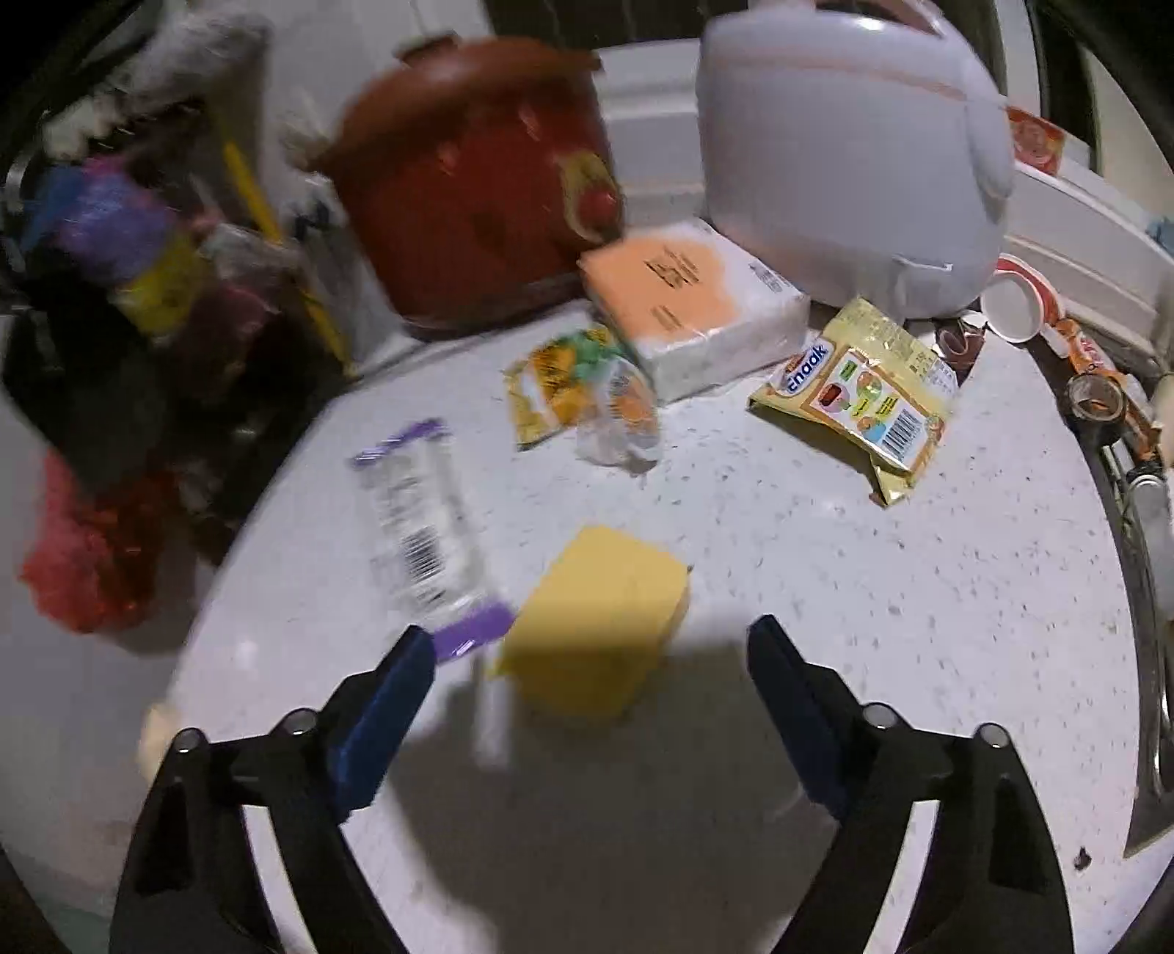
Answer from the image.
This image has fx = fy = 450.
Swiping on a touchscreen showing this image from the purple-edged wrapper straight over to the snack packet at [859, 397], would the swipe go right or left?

Right

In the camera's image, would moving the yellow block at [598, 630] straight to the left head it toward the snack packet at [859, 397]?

No

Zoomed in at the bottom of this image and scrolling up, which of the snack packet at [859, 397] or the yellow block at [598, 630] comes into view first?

The yellow block

